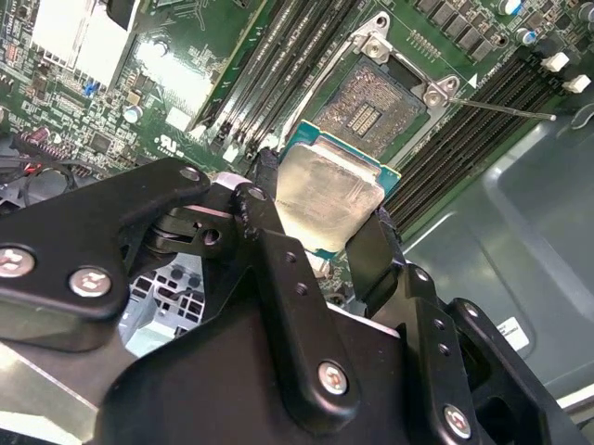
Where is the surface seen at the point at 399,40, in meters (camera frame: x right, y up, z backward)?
(0.058, 0.100, -0.203)

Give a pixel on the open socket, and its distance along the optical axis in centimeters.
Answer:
[371, 102], 22.0 centimeters

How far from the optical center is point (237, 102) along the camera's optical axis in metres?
0.222

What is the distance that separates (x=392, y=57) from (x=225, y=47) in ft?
0.308

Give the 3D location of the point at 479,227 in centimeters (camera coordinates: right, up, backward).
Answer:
(11.6, -0.4, -23.1)

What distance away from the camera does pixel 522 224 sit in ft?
0.679

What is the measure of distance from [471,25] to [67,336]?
22.8 cm

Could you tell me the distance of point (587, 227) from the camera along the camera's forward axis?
0.176 meters

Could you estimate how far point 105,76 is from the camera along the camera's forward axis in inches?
8.33

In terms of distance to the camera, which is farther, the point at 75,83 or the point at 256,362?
the point at 75,83

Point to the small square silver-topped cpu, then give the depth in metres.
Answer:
[327,197], 0.143 metres

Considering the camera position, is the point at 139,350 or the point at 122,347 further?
the point at 139,350

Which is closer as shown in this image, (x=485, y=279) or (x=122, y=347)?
(x=122, y=347)

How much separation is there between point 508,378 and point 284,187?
93 millimetres

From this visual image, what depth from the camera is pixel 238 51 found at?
17.9 cm

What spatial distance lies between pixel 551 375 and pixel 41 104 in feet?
1.018

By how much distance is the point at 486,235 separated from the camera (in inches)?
8.79

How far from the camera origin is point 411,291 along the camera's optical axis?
0.351 feet

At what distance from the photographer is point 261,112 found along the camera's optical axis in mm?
227
